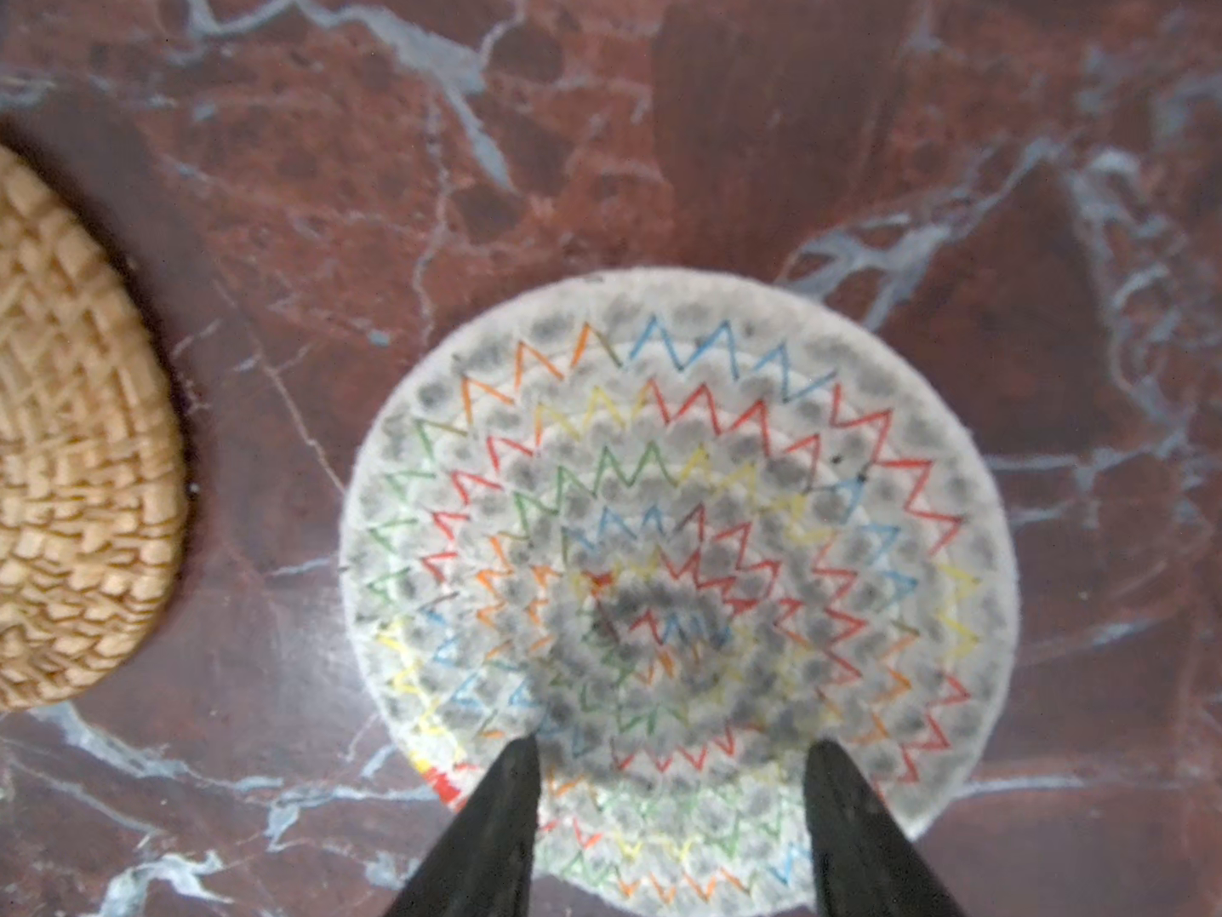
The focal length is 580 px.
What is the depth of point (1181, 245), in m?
0.077
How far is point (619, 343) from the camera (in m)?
0.081
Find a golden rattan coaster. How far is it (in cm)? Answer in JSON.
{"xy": [23, 428], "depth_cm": 9.6}
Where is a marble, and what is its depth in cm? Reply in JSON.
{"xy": [1118, 155], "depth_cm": 7.5}
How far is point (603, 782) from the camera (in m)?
0.098
